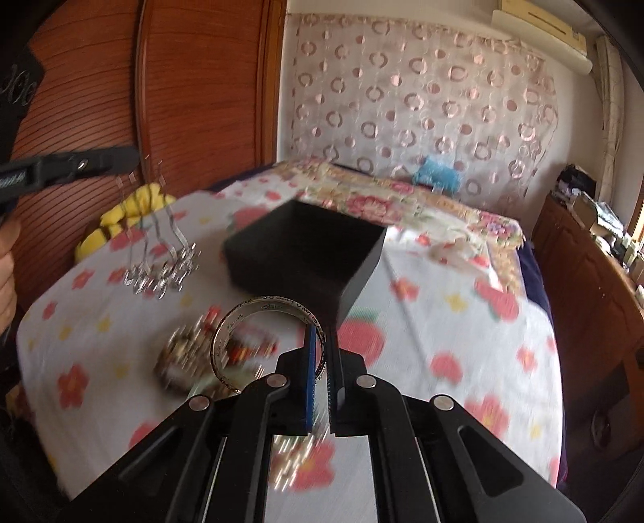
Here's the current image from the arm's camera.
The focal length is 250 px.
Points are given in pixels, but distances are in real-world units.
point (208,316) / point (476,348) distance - 10 inches
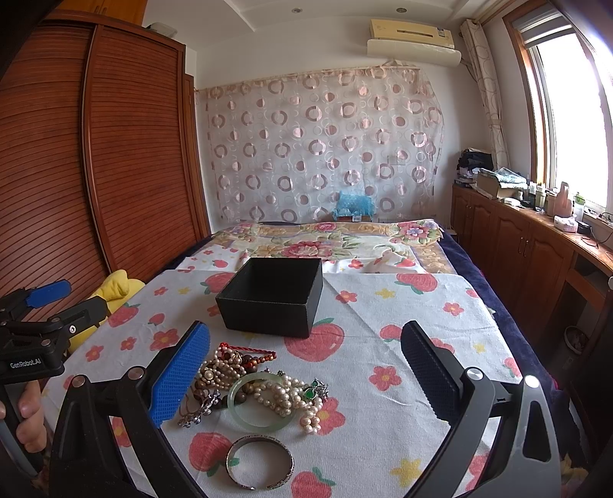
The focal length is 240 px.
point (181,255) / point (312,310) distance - 44 inches
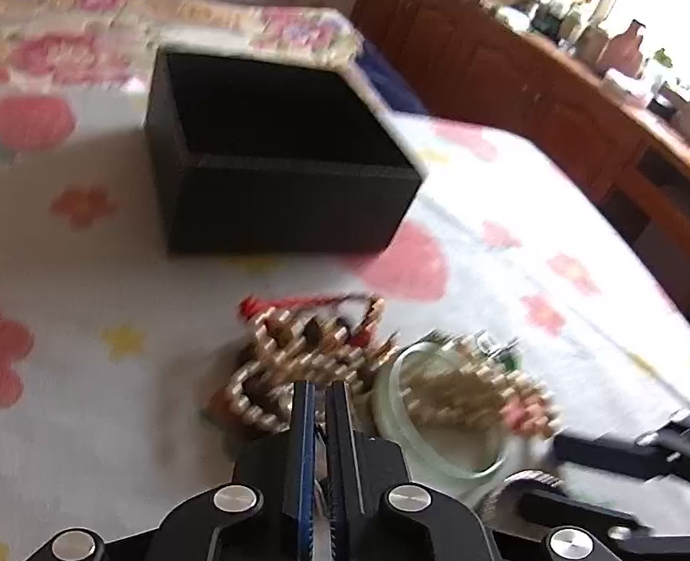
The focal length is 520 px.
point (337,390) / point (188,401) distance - 4 inches
